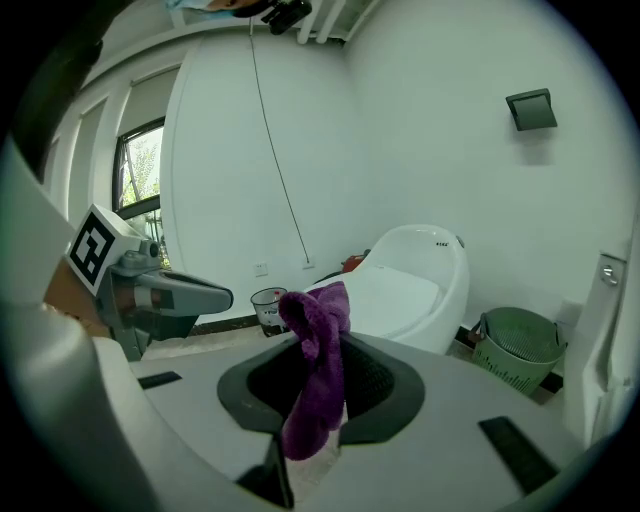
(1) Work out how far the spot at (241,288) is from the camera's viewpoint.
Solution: 95.5 cm
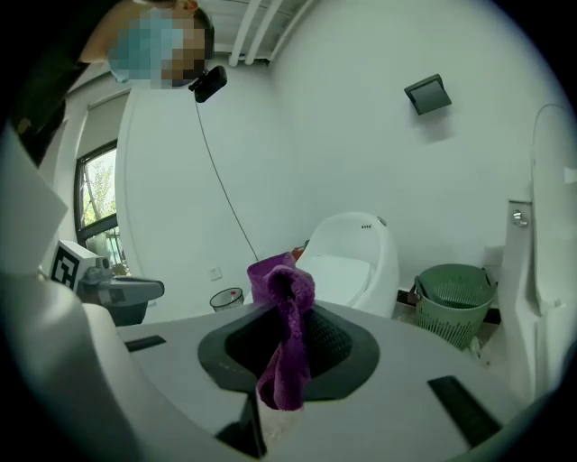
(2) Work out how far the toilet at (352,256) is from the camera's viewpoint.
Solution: 51.0 cm
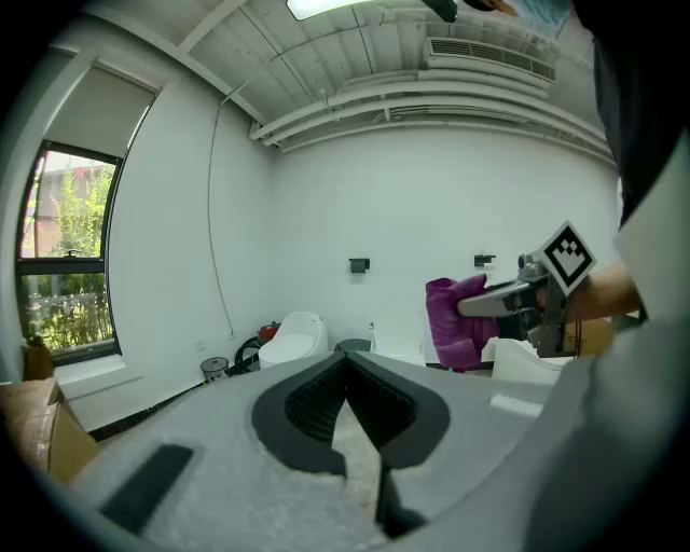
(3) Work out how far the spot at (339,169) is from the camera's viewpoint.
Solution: 159.2 cm
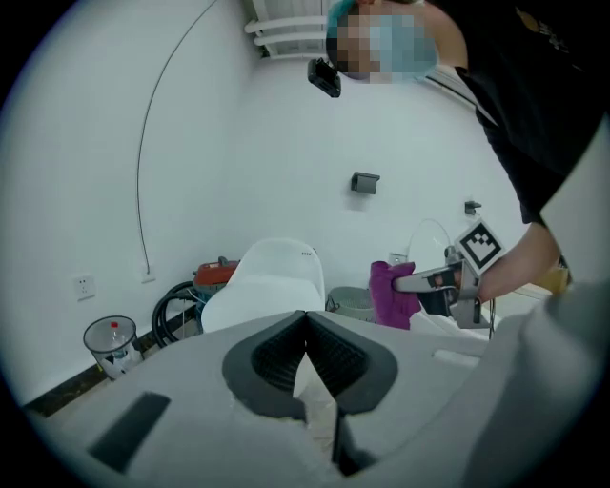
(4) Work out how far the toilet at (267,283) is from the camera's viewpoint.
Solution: 58.0 cm
